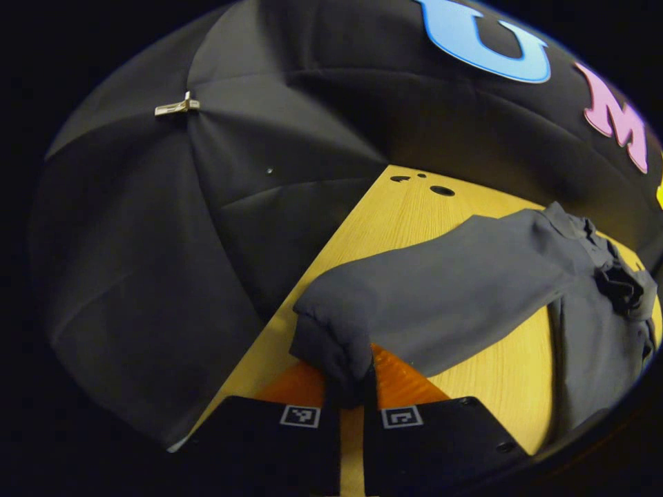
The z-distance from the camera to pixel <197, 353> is 35 centimetres.
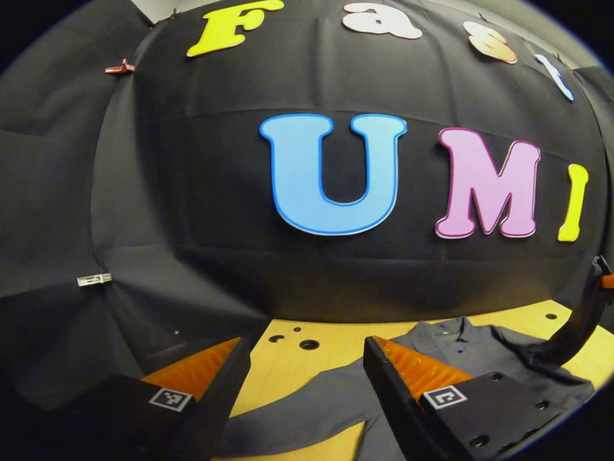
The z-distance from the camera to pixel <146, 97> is 50 centimetres.
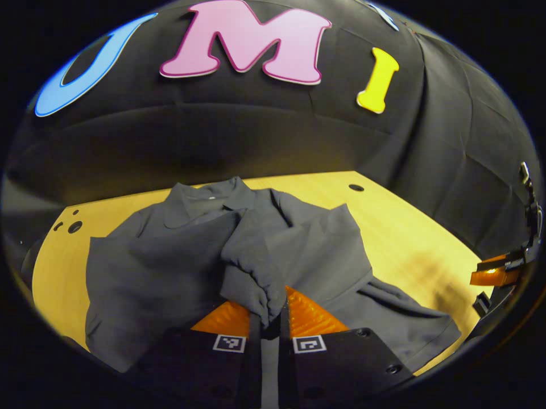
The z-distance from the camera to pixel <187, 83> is 25 centimetres.
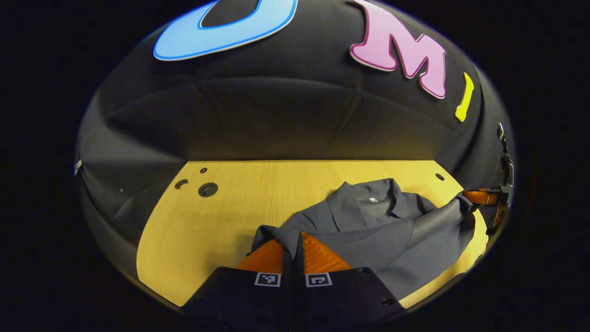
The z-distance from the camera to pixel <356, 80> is 23 centimetres.
